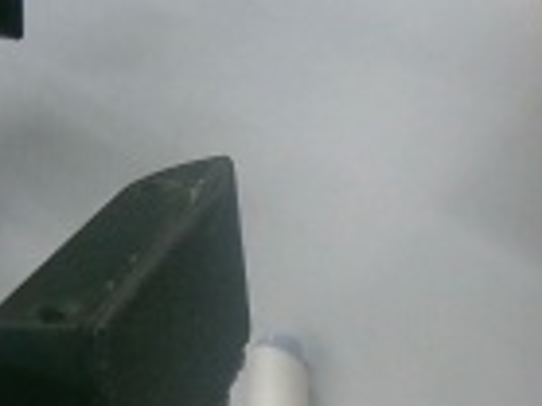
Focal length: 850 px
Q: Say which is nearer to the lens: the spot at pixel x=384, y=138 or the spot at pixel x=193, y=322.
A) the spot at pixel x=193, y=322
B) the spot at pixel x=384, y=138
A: A) the spot at pixel x=193, y=322
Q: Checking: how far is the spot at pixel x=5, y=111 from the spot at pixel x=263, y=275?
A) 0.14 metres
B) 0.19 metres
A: A) 0.14 metres
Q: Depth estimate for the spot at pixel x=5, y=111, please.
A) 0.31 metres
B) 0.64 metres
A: A) 0.31 metres
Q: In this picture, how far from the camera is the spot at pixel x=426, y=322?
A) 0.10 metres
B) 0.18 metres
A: B) 0.18 metres
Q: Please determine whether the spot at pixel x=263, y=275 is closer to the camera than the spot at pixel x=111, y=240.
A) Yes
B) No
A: B) No
